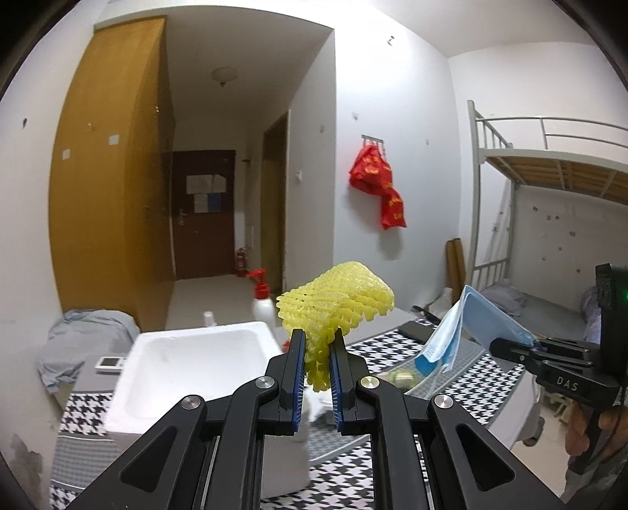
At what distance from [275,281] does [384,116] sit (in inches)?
89.51

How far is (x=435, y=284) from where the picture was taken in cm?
222.6

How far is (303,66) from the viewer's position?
5.230 feet

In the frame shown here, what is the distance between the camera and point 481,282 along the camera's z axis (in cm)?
158.5

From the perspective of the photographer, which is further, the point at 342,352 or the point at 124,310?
the point at 124,310

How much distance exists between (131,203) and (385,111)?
188.9cm

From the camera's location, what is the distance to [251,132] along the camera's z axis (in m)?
3.11

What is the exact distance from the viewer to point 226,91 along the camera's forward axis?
2207 mm

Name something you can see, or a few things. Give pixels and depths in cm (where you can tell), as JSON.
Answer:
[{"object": "yellow foam net sleeve", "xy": [338, 304]}, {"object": "spray bottle", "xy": [260, 298], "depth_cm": 43.6}, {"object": "bunk bed", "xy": [549, 168]}, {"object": "white foam box", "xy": [188, 353], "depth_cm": 28.1}]

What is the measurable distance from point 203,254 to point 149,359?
3721 mm

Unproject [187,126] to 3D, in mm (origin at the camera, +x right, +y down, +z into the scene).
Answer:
(-2022, -2320, 2907)

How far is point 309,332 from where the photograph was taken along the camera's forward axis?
0.11 m

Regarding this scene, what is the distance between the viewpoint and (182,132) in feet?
9.52

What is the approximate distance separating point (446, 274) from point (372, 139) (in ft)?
5.21

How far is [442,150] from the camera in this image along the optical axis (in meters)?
1.89

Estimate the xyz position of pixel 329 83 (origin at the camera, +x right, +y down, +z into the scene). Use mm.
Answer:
(100, -1344, 1324)

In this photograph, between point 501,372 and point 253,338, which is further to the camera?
point 501,372

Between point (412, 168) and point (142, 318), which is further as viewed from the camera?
point (412, 168)
